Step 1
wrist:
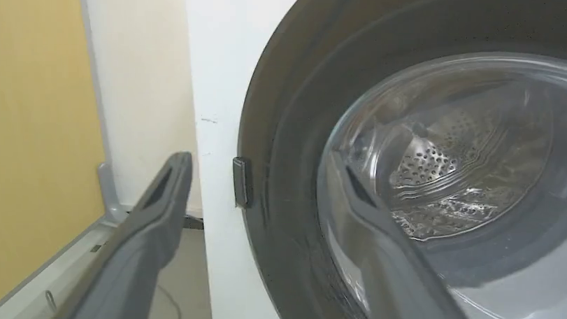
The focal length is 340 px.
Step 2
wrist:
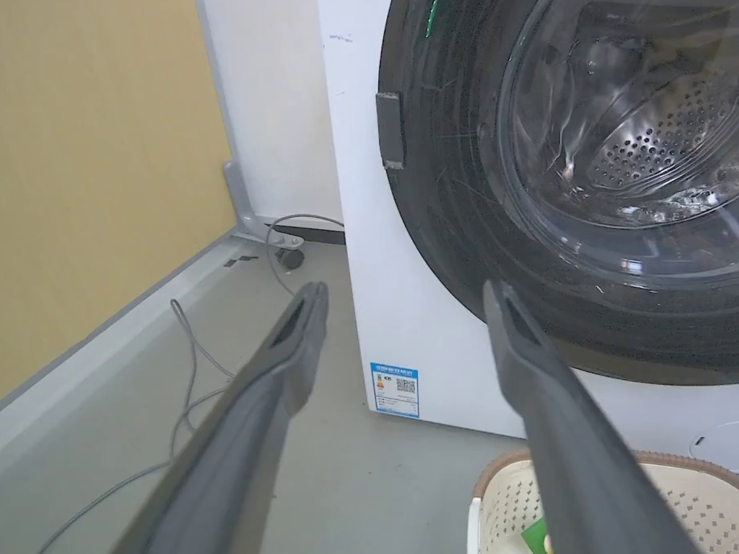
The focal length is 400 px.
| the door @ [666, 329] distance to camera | 346 mm. |
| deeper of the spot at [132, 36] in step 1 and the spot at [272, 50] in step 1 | The spot at [132, 36] in step 1. |
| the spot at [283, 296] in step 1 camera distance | 442 mm. |
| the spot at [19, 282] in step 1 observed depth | 799 mm. |
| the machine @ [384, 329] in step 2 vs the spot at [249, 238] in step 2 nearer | The machine @ [384, 329] in step 2. |
